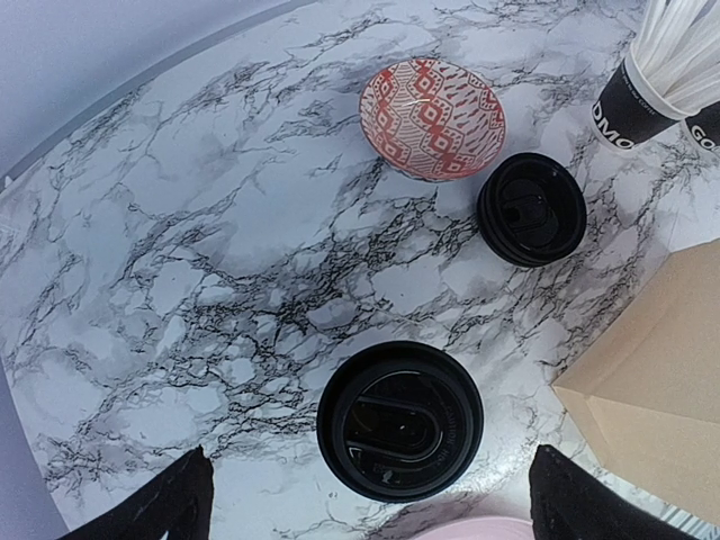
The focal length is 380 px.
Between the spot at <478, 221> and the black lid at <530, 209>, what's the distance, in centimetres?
4.5 cm.
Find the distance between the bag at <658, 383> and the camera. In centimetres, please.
18.4 cm.
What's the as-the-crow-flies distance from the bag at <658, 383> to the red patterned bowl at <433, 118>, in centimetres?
28.1 cm.
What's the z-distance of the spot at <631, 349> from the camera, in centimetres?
24.4 cm.
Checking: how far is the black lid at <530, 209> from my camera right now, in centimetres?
28.8 cm.
